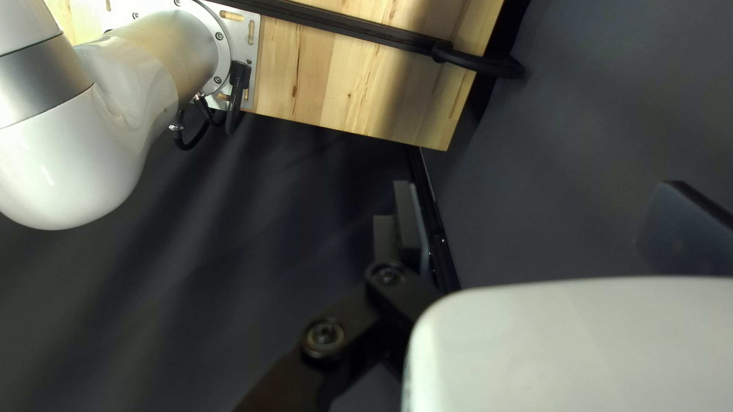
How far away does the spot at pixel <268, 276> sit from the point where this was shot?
roughly 63.9 cm
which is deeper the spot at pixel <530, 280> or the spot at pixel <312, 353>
the spot at pixel <530, 280>
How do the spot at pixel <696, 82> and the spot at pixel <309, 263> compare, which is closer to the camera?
the spot at pixel <696, 82>
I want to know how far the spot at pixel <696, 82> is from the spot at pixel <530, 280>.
roughly 28.1 cm
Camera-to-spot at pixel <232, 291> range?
roughly 60.8 cm
